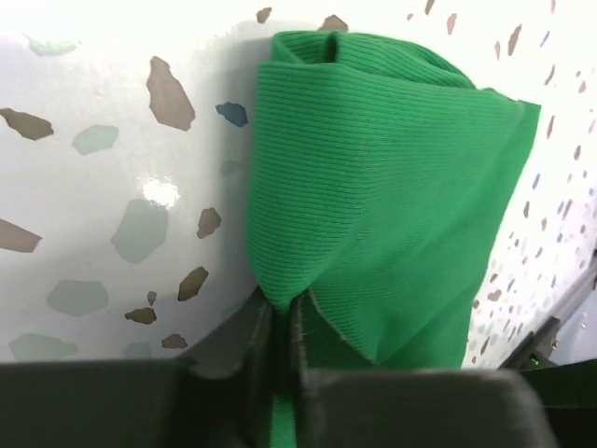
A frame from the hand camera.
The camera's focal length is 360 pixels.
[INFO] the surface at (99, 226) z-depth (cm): 10.4
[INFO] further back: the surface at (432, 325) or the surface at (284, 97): surface at (432, 325)
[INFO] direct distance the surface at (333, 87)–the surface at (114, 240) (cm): 8.0
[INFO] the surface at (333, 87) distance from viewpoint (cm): 10.8
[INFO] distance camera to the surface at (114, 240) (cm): 10.8
